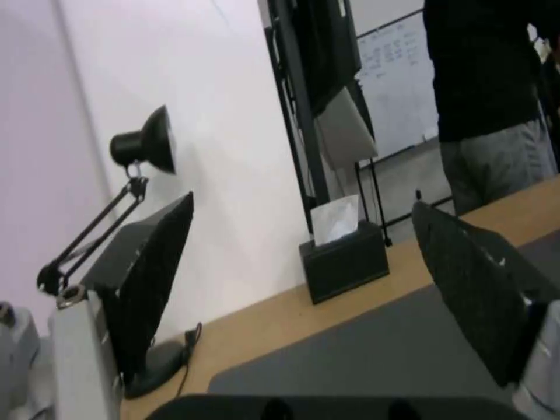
Relative to the camera, the spot at pixel (67,158) sits at a depth of 78.4 cm.
Relative to the camera, the spot at pixel (122,172) sits at a depth of 79.9 cm.
Relative to the camera, the spot at pixel (294,199) sits at a depth of 82.1 cm.
